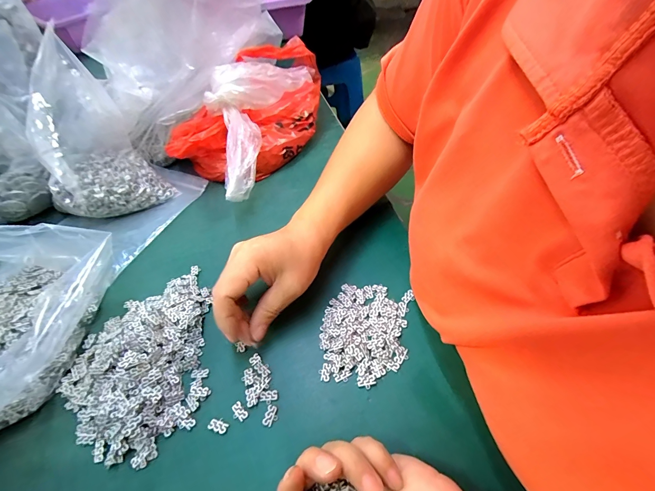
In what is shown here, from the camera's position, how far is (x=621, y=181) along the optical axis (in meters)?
0.11

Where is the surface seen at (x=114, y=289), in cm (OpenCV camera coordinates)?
(-23.1, 4.7, 34.1)

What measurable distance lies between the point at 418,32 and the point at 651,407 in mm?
264

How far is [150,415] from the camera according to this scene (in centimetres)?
25.2

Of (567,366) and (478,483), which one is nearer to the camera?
(567,366)

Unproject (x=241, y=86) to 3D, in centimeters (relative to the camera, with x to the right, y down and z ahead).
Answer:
(-10.8, -20.1, 39.6)

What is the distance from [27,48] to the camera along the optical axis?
1.336ft

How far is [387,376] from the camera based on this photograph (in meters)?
0.27

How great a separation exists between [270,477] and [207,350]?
0.12m

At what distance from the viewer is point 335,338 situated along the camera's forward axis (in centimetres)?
28.6

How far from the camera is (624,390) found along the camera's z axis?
12.2 cm

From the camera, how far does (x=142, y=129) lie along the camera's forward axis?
0.45 meters

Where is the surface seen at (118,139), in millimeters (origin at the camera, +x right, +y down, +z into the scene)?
(-303, -154, 454)

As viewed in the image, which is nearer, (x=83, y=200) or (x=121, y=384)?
(x=121, y=384)

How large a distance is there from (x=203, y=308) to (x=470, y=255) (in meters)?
0.25

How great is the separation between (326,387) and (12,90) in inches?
20.63

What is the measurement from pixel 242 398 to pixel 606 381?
0.24 m

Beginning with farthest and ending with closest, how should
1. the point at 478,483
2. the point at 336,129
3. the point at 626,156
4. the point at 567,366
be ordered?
the point at 336,129 > the point at 478,483 > the point at 567,366 > the point at 626,156

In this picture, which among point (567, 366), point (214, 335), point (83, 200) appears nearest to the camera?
point (567, 366)

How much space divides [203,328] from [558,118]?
0.31 metres

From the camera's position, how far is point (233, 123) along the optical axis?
39.2cm

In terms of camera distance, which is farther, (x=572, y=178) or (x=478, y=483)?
(x=478, y=483)

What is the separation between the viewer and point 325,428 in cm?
24.8
